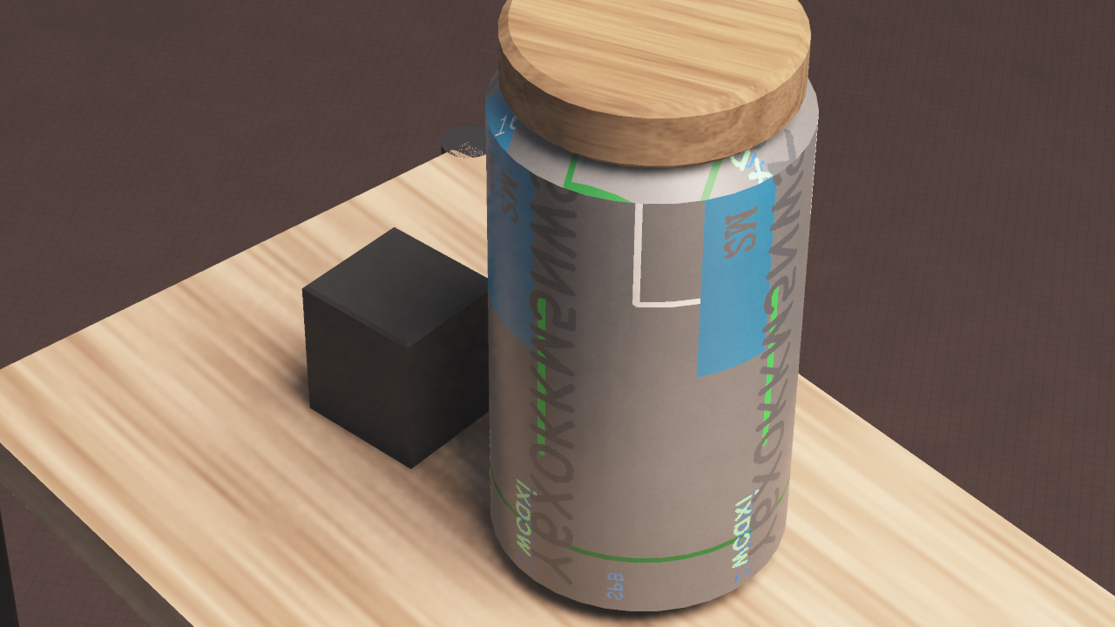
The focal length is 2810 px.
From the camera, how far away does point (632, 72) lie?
1.746ft

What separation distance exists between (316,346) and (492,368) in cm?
6.9

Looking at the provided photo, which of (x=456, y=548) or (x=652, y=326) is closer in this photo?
(x=652, y=326)

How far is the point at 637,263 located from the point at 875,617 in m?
0.12

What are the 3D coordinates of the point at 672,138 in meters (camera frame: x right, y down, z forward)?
(0.022, -0.033, 0.527)

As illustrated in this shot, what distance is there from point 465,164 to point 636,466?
18.2 centimetres

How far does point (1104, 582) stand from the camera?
2.27 meters

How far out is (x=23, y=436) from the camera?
654 millimetres

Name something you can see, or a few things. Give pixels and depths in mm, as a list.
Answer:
- jar (646, 290): 547 mm

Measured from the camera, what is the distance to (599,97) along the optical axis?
526mm

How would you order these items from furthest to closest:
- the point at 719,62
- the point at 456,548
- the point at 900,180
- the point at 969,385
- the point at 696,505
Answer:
the point at 900,180 → the point at 969,385 → the point at 456,548 → the point at 696,505 → the point at 719,62

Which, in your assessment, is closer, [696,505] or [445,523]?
[696,505]

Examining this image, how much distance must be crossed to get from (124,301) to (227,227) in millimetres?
139

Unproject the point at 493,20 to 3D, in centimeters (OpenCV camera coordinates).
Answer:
(-6.6, -30.4, 290.8)

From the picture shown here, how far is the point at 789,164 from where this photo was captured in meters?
0.54

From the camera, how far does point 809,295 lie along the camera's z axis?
8.388 ft

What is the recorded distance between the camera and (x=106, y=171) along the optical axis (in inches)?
106.22

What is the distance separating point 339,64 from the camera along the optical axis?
284.2cm
